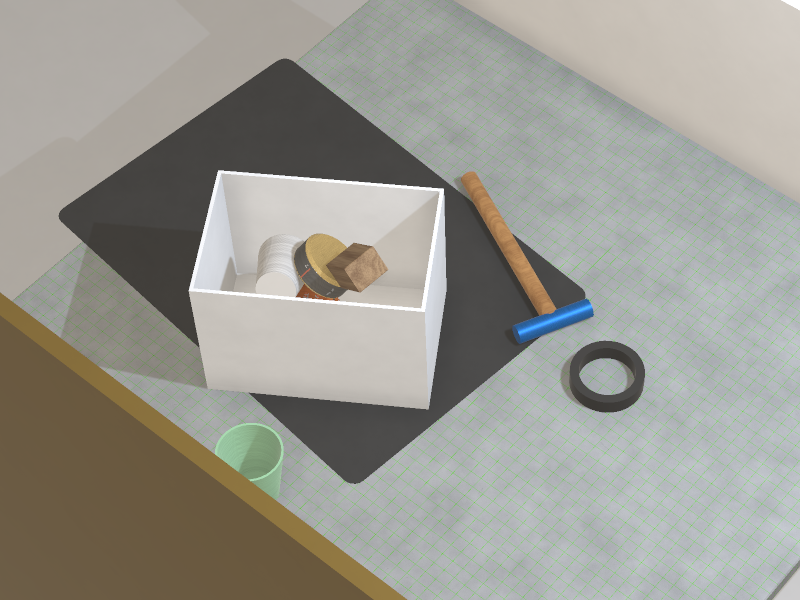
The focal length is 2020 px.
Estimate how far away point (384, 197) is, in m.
2.648
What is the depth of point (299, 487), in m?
2.619
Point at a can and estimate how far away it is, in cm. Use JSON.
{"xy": [316, 263], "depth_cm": 261.2}
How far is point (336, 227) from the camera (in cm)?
271.3
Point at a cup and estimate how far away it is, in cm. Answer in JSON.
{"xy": [278, 266], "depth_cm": 262.4}
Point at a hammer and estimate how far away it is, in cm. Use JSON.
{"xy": [524, 271], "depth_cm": 278.4}
